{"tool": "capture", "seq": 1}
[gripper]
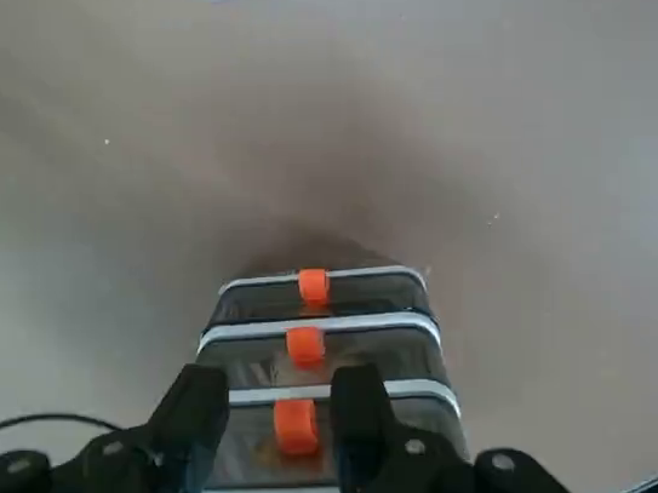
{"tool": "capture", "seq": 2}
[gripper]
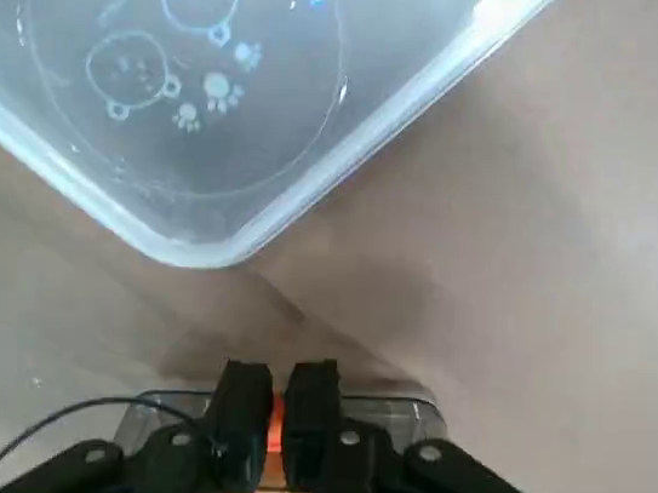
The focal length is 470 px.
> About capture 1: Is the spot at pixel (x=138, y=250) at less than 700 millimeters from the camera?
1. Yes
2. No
1. Yes
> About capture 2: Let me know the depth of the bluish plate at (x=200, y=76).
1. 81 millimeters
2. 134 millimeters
2. 134 millimeters
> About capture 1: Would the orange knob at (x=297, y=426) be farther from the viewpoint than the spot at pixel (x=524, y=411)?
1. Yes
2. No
2. No
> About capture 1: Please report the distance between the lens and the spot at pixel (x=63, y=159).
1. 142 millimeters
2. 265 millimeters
2. 265 millimeters
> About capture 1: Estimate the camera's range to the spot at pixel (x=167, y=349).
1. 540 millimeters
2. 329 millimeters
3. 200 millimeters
2. 329 millimeters
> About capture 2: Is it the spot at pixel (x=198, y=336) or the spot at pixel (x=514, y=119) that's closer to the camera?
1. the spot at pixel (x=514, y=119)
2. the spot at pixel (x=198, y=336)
1. the spot at pixel (x=514, y=119)
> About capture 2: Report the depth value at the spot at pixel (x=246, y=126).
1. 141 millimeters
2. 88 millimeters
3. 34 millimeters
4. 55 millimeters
1. 141 millimeters
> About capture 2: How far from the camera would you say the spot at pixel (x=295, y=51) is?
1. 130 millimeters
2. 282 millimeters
1. 130 millimeters
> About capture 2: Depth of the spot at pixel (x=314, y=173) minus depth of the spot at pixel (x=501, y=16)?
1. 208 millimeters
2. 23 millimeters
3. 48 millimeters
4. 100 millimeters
2. 23 millimeters
